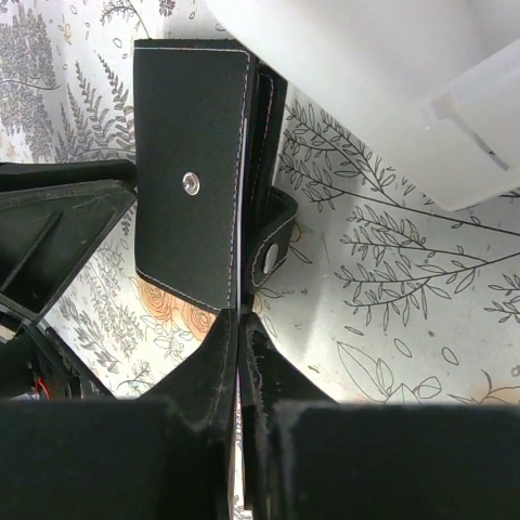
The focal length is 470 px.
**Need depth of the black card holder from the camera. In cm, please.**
16.4 cm

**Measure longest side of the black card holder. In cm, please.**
9.9 cm

